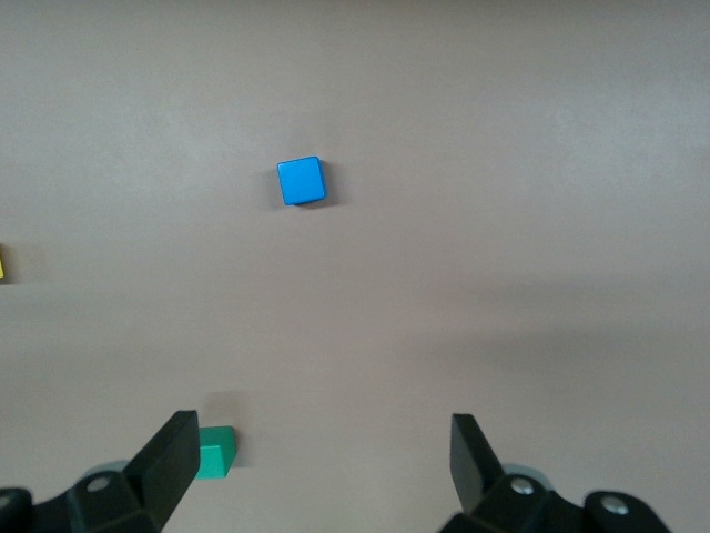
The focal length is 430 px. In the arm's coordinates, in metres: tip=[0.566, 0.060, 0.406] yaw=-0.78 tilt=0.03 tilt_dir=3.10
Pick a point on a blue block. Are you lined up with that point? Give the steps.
Blue block: at (302, 180)
Where the gripper would land: (353, 271)
Offset right in the image ≈ -0.057 m
Offset up in the image ≈ 0.115 m
Image right, in the arm's axes = (cos(yaw), sin(yaw)) = (cos(-0.78), sin(-0.78)) = (0.711, -0.703)
Image up, in the arm's axes = (-sin(yaw), cos(yaw)) = (0.703, 0.711)
Move = offset right × image right + offset up × image up = -0.057 × (0.711, -0.703) + 0.115 × (0.703, 0.711) = (0.040, 0.122) m
New position = tip + move = (0.566, 0.060) + (0.040, 0.122) = (0.606, 0.182) m
Length of the move = √(0.040² + 0.122²) = 0.128 m
Lined up (within 0.02 m)? 0.128 ≥ 0.02, so no
